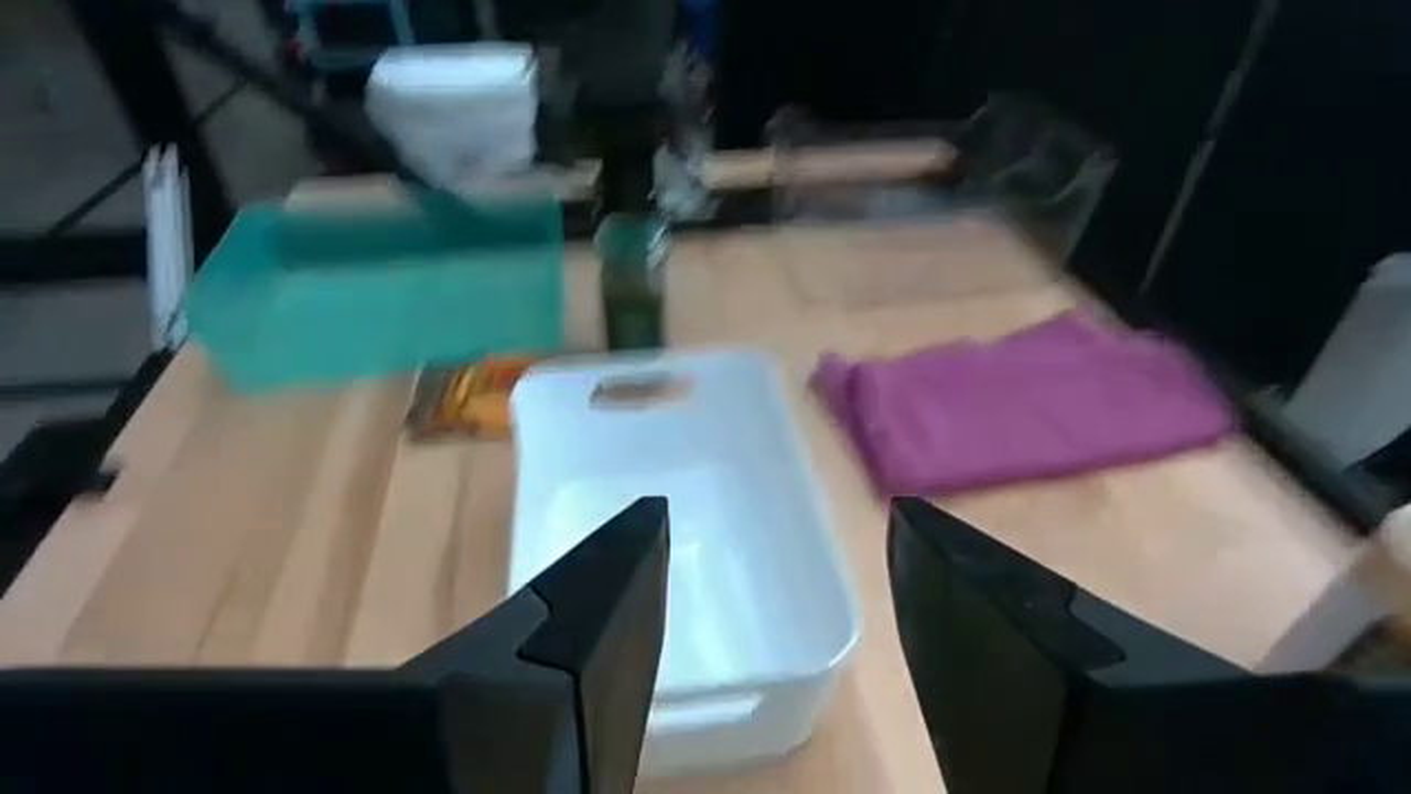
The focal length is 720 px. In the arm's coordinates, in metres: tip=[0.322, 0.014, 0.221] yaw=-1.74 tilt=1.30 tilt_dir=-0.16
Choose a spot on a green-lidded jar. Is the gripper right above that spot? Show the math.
Green-lidded jar: at (633, 234)
Spot straight below the gripper: below the image
Error right in the image ≈ -0.062 m
Error up in the image ≈ 0.350 m
Image right, in the arm's axes = (cos(yaw), sin(yaw)) = (cos(-1.74), sin(-1.74)) = (-0.168, -0.986)
Image up, in the arm's axes = (-sin(yaw), cos(yaw)) = (0.986, -0.168)
Move = error right × image right + error up × image up = -0.062 × (-0.168, -0.986) + 0.350 × (0.986, -0.168) = (0.356, 0.002) m
Goal = tip + move = (0.322, 0.014) + (0.356, 0.002) = (0.678, 0.016) m
Length of the move = √(0.356² + 0.002²) = 0.356 m
Lined up (within 0.02 m)? 0.356 ≥ 0.02, so no
